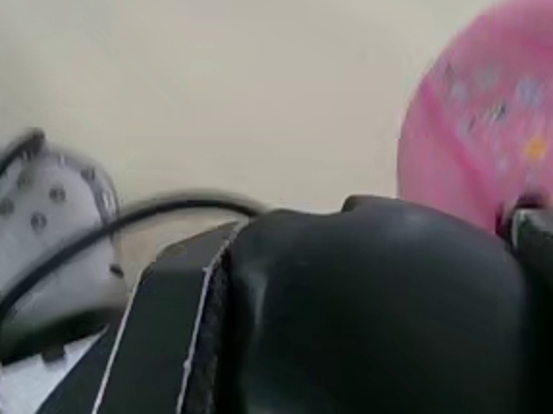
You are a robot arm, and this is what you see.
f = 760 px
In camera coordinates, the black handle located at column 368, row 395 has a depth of 2.7 inches.
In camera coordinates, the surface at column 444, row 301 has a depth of 2.9 inches.
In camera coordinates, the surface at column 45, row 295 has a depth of 9.4 inches.
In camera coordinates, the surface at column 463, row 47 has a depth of 11.0 inches.
